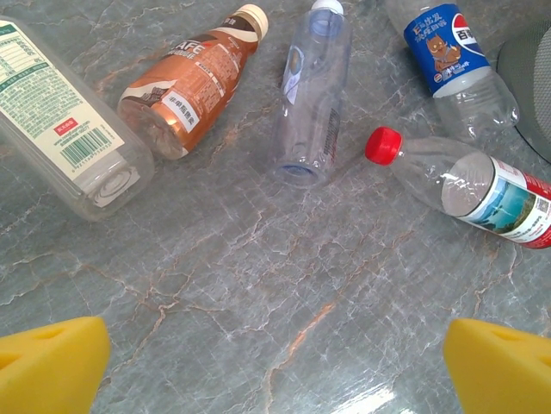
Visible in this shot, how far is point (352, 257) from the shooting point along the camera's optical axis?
0.298 m

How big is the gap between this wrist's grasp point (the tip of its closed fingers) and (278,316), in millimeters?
182

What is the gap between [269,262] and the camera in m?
0.277

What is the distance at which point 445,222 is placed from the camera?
13.20 inches

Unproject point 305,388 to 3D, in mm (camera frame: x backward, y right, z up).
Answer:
(-258, 26, -139)

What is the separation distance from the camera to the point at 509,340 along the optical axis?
0.251ft

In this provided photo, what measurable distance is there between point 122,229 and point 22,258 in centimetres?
6.6

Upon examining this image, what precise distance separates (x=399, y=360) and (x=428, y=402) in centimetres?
4.2

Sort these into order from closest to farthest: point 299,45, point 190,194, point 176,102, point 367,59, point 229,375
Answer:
point 176,102 → point 229,375 → point 190,194 → point 299,45 → point 367,59

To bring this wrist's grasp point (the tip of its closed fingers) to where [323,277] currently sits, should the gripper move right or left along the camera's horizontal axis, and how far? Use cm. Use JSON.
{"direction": "right", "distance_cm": 4.3}

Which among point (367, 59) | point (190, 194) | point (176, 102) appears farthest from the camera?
point (367, 59)

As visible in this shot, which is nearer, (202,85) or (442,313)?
(202,85)

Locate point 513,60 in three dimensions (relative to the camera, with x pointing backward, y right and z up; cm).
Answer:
(-40.4, 29.2, 17.7)

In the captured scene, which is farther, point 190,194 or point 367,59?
point 367,59

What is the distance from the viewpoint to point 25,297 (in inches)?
8.89

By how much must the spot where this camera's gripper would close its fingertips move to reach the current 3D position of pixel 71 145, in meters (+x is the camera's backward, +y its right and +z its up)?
(-0.101, -0.117, 0.071)

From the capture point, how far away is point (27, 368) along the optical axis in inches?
2.55

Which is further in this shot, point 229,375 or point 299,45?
point 299,45

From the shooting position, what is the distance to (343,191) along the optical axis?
314 millimetres

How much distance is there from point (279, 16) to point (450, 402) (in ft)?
1.299

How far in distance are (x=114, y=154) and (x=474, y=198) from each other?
0.922 feet

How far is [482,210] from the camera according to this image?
0.287 m

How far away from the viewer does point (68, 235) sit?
0.243 meters

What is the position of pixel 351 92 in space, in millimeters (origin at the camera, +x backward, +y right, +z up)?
(-348, 83, 118)

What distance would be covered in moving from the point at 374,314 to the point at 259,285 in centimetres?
10.4

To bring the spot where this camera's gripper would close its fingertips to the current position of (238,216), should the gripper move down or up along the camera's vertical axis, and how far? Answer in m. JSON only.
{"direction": "up", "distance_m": 0.028}
